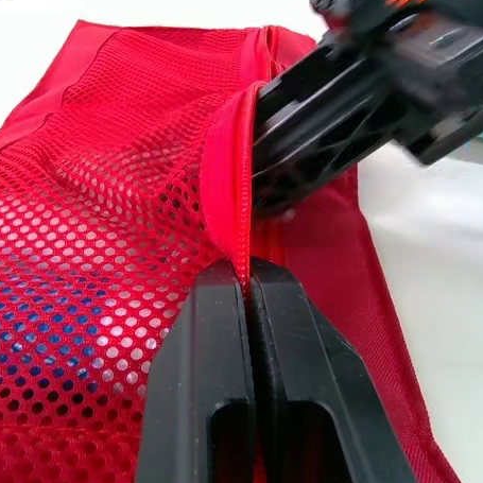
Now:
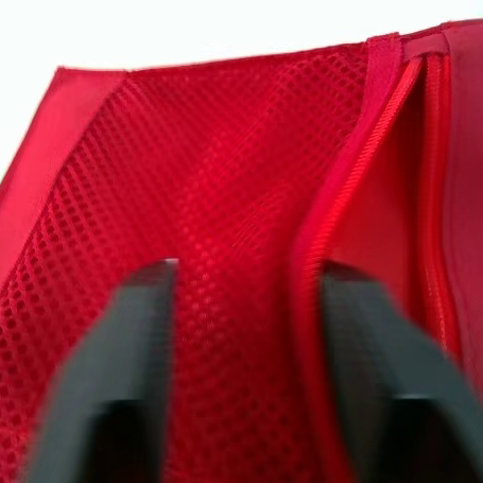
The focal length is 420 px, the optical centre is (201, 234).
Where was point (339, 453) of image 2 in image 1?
on the gripper
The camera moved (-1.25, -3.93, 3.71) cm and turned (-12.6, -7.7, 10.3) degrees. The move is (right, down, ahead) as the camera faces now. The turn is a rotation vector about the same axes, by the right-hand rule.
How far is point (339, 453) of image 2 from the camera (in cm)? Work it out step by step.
In image 1: it moves with the camera, so can't triangulate
Depth by eye ~ 7.4 cm
